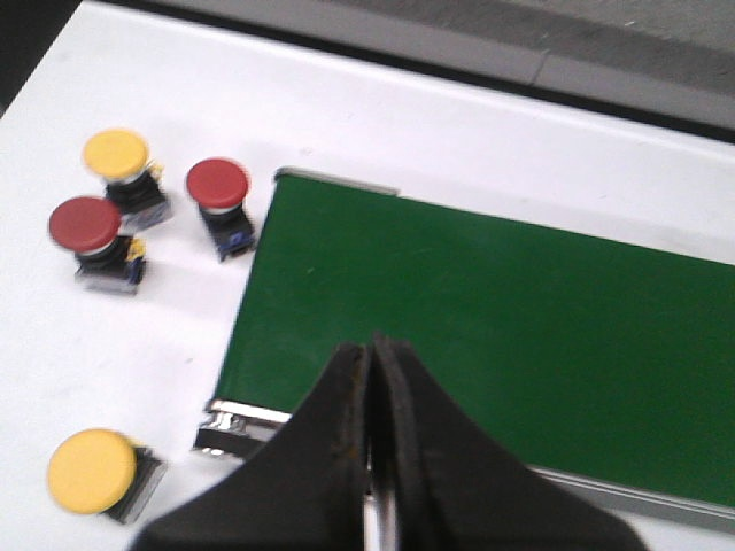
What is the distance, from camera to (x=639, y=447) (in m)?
0.303

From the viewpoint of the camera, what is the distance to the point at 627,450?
0.301 meters

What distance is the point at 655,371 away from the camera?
0.324 meters

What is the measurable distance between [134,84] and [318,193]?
220 millimetres

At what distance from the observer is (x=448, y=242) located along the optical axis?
13.72 inches

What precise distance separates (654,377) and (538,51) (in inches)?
10.97

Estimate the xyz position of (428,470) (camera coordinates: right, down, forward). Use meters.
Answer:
(0.007, 0.027, 0.069)

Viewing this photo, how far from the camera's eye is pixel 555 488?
0.219ft

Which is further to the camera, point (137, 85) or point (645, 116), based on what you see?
point (645, 116)

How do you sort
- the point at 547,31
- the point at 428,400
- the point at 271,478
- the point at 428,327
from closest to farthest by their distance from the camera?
the point at 271,478 < the point at 428,400 < the point at 428,327 < the point at 547,31

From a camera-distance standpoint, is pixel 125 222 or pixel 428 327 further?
pixel 125 222

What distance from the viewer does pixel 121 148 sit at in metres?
0.347

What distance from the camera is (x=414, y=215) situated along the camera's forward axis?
35.5 cm

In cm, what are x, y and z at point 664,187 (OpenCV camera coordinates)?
(24.9, -5.3, 47.8)

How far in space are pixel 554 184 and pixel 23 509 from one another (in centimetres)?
42.5

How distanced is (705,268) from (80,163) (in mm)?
440

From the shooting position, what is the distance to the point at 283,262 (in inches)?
12.93

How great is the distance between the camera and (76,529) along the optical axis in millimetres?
312

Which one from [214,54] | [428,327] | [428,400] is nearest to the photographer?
[428,400]

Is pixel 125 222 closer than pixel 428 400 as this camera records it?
No

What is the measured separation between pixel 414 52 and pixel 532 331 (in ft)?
0.933

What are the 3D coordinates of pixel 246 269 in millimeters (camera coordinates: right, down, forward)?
(-86, 13, 397)

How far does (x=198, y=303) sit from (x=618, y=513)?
0.980ft
